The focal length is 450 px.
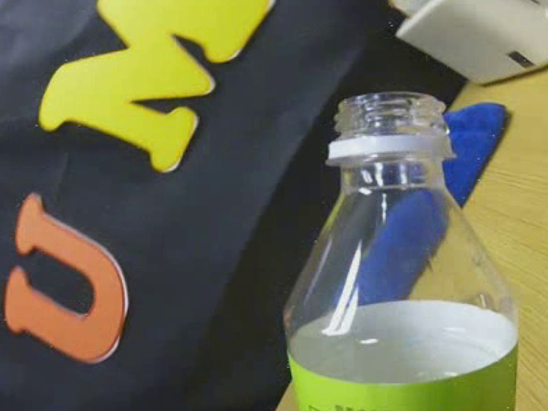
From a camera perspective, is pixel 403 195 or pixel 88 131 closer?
pixel 403 195

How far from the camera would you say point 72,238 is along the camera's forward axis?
71.2cm

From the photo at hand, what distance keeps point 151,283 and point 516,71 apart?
61.7cm

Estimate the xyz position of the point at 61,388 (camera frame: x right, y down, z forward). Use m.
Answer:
(-0.451, 0.357, 0.748)

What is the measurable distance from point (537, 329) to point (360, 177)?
20.5cm

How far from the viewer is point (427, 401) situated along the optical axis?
0.246 feet

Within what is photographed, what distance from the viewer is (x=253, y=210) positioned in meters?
0.666

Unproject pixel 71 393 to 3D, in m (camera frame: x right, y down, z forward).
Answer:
(-0.430, 0.370, 0.747)

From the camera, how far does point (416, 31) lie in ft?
1.589

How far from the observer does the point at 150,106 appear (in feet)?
2.177

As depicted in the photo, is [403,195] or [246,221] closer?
[403,195]

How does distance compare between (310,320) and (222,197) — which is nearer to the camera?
(310,320)

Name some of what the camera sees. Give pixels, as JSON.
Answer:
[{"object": "uncapped water bottle", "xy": [405, 389]}]

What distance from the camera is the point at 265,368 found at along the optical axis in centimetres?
70.5

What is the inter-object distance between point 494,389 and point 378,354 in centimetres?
2.8

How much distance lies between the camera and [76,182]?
2.298 feet

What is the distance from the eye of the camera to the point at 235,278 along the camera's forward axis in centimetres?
68.4

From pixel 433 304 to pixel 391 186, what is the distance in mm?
33
